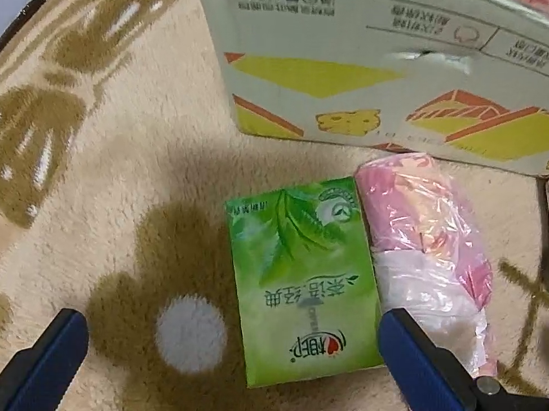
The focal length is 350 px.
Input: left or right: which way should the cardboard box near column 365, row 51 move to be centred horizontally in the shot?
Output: left
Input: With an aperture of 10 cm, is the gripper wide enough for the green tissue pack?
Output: yes
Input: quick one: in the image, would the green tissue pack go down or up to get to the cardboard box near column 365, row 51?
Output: up
